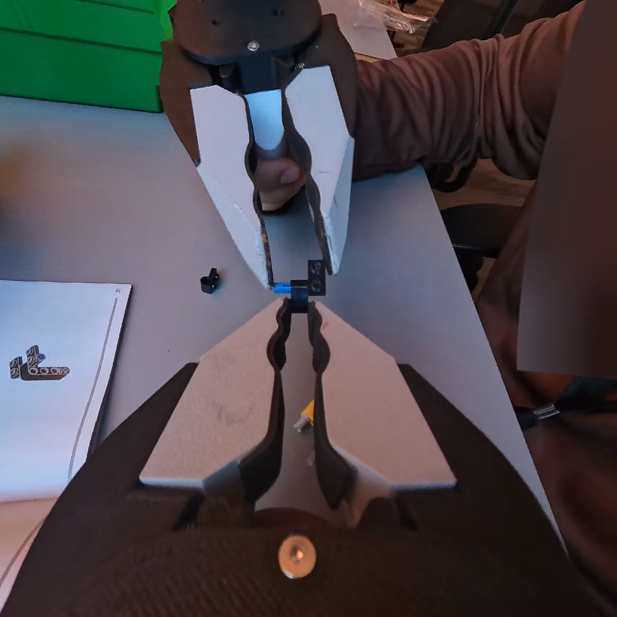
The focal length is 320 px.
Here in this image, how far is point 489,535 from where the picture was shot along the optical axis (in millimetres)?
54

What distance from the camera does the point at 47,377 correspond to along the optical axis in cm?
15.7

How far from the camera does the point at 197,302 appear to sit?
205 mm

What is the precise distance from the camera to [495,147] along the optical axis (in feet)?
1.117

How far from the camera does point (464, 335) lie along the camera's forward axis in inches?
9.20

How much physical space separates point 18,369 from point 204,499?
0.526 feet

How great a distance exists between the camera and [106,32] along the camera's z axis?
27.1 centimetres

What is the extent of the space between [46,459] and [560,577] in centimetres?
18.2

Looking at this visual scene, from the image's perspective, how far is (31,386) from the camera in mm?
153

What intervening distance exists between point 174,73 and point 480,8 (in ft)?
4.072

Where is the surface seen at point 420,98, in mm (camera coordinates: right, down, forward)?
(98, -182, 303)

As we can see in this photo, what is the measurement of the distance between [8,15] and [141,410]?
352 mm

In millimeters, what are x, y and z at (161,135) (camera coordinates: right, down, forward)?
(-136, -156, 308)

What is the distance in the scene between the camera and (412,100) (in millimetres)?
303

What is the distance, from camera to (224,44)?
0.535ft

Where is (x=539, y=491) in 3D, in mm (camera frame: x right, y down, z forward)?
(128, 103, 173)

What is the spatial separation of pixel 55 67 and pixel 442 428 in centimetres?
39.7

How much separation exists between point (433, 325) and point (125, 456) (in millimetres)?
213
